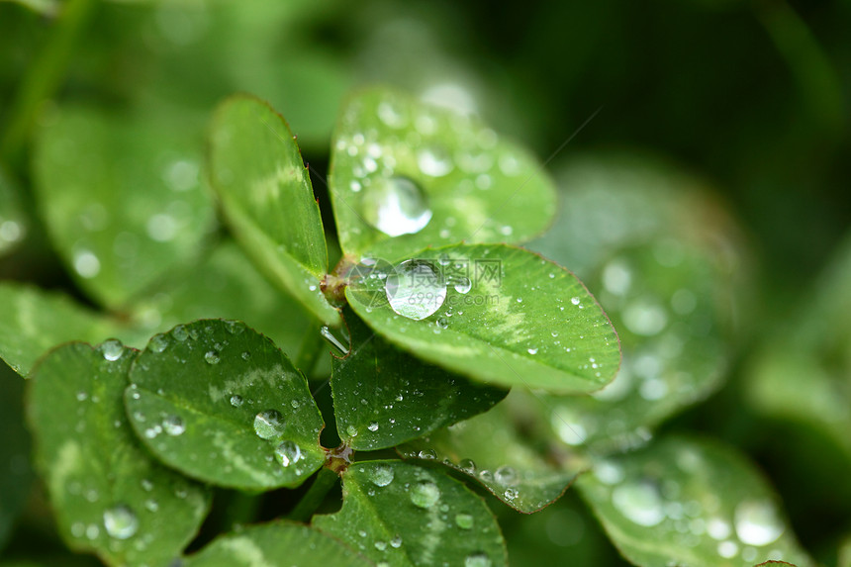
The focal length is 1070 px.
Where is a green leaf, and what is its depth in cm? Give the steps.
Position in the image: (492, 318)
Opposite edges: (351, 282), (618, 351)
Apparent span = sqrt((618 - 351)^2 + (351 - 282)^2) = 276 px
Actual span ≈ 1.4 cm
Distance = focal length * actual span / apparent span = 1070 * 1.4 / 276 = 5.4 cm
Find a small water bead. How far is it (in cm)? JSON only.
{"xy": [396, 207], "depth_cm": 6.6}
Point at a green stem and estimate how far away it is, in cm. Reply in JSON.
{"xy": [314, 495], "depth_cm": 5.7}
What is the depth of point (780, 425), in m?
0.085
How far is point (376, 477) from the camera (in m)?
0.056
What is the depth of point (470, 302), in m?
0.057
